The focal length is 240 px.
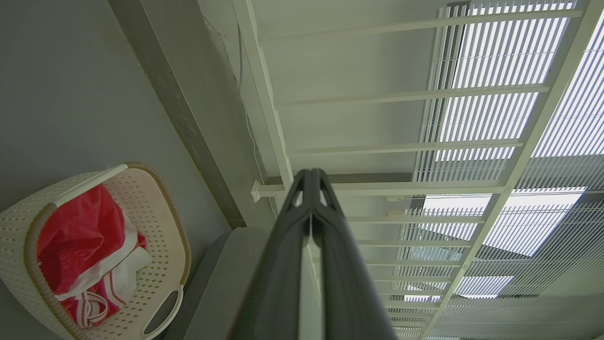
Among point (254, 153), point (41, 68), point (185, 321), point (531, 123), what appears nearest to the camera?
point (41, 68)

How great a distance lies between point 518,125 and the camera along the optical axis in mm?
846

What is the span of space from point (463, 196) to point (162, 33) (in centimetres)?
121.2

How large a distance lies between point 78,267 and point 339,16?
911 mm

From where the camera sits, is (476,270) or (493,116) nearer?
(493,116)

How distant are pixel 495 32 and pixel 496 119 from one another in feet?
1.027

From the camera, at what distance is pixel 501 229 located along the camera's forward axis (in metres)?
1.232

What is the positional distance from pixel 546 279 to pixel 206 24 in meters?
2.323

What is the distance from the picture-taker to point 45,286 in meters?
0.255

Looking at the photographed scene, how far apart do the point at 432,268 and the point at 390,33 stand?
4.018 feet

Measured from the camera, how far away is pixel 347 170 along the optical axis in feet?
4.012

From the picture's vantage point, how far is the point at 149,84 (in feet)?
1.910

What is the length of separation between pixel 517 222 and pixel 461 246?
35.4cm

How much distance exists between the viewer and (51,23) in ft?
1.217

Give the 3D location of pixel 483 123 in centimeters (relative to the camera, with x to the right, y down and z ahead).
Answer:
(68.5, -17.4, 86.3)

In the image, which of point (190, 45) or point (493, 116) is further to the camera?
point (493, 116)

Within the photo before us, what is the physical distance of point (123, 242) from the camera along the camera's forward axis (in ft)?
1.370

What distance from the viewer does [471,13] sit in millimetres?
670

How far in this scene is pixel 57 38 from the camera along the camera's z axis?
0.381m

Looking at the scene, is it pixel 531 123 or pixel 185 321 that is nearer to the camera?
pixel 185 321

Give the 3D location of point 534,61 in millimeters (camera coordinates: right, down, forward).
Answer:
(760, -353, 721)

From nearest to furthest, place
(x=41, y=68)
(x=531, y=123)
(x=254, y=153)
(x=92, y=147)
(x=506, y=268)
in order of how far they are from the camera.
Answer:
(x=41, y=68) < (x=92, y=147) < (x=531, y=123) < (x=254, y=153) < (x=506, y=268)

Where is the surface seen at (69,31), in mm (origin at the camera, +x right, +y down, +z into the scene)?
(-426, -254, 400)
